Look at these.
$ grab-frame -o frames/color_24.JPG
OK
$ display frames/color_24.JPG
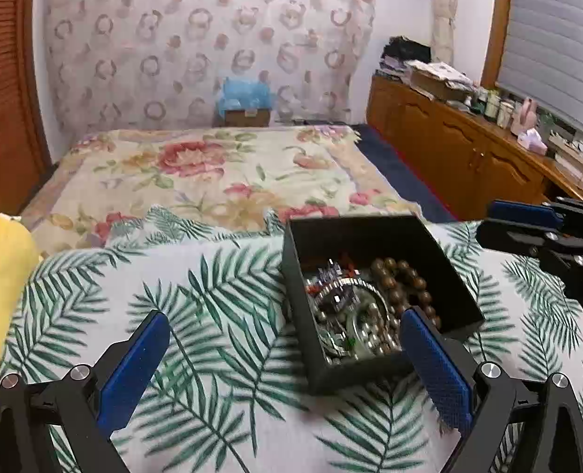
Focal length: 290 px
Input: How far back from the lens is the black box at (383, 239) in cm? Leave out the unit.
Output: 26.3
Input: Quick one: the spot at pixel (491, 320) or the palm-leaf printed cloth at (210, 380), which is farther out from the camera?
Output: spot at pixel (491, 320)
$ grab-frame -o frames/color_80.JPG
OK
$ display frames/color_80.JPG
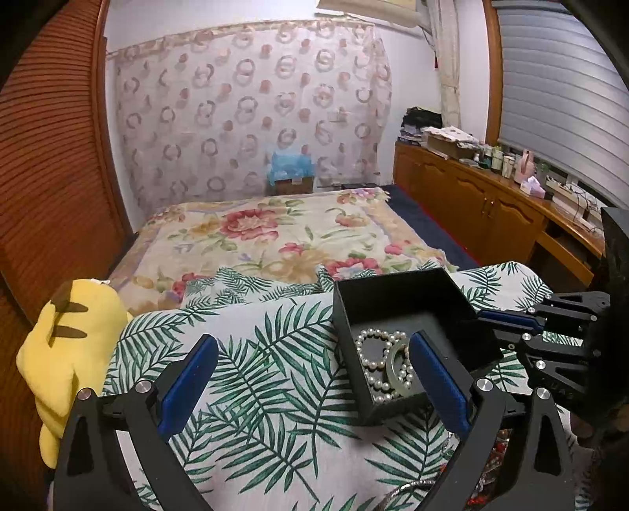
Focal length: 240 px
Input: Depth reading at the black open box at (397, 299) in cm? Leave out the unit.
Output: 25.5
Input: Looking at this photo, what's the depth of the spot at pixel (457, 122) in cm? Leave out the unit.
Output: 151.1
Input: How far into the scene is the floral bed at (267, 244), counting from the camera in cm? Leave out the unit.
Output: 92.0
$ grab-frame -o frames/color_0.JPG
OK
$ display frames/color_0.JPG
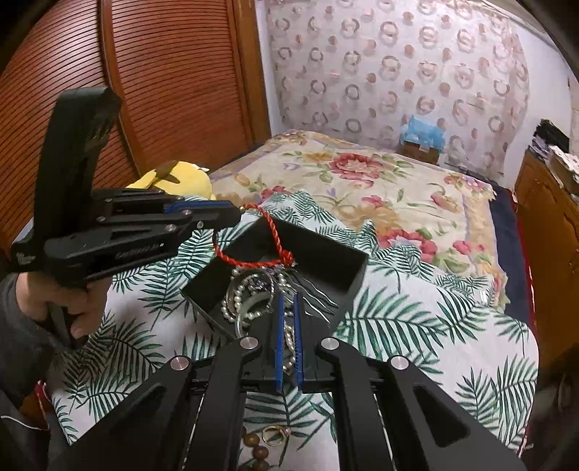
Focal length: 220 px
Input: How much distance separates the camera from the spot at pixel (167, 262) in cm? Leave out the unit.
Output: 29.6
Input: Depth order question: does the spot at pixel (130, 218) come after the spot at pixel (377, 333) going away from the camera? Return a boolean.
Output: false
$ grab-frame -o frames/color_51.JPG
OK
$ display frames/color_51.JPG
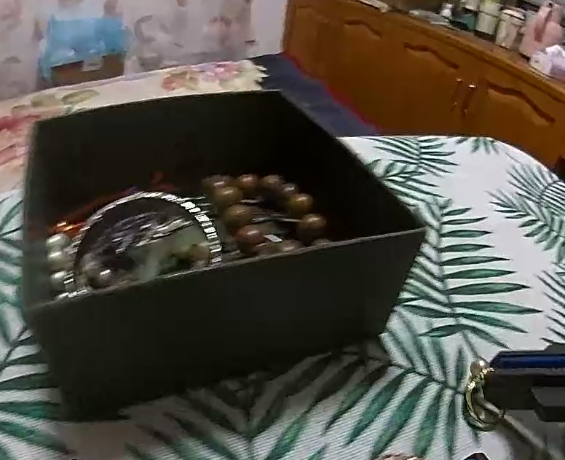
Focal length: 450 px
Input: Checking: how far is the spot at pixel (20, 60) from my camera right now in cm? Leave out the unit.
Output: 159.9
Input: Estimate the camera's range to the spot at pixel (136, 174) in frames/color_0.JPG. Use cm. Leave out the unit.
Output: 75.9
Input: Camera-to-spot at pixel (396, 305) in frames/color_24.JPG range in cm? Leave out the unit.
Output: 21.4
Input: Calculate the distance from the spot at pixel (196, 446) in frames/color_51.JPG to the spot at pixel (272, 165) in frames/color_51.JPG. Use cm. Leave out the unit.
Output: 15.8
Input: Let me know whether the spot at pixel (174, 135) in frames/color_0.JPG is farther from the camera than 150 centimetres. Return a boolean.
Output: false
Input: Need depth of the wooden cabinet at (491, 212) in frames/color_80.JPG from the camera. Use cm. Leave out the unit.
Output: 113.7
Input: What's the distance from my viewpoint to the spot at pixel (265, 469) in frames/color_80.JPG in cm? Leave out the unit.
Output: 13.9
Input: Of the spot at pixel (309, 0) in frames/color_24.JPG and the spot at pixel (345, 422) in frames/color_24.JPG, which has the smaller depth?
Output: spot at pixel (345, 422) in frames/color_24.JPG
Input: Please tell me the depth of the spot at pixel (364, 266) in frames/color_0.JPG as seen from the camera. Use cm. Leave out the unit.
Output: 19.2
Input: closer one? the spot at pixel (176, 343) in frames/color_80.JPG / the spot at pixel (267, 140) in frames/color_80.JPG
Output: spot at pixel (176, 343) in frames/color_80.JPG
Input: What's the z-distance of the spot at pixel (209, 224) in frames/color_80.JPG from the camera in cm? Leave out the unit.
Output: 105.9
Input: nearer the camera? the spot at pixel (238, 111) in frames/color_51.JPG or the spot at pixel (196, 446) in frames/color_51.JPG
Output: spot at pixel (196, 446) in frames/color_51.JPG
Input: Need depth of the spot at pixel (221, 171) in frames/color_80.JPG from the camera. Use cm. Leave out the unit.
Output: 176.3
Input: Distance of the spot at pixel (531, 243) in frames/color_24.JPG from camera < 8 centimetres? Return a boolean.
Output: false
